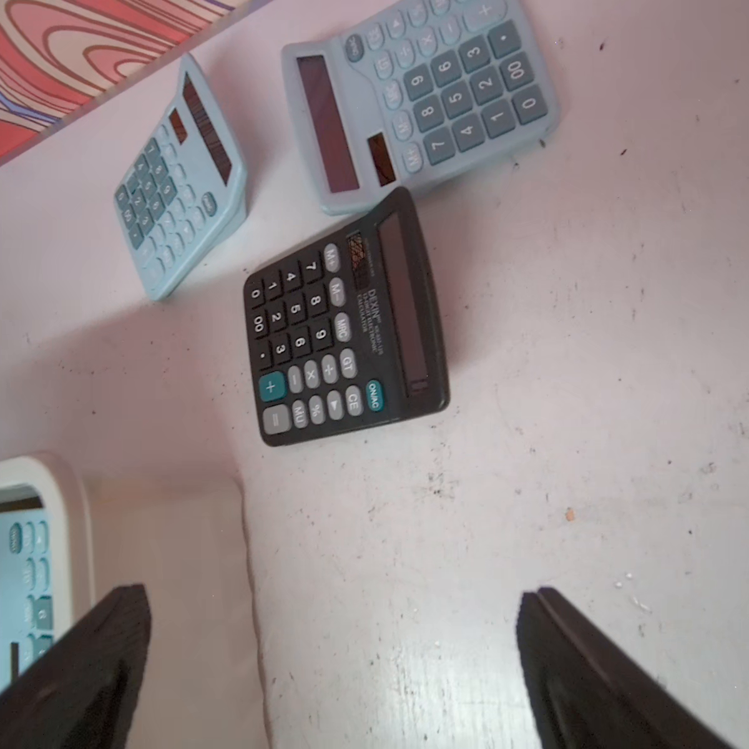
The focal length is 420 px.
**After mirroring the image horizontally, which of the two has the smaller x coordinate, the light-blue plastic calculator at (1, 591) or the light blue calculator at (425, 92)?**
the light blue calculator

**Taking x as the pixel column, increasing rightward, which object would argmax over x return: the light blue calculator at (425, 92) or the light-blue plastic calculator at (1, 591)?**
the light blue calculator

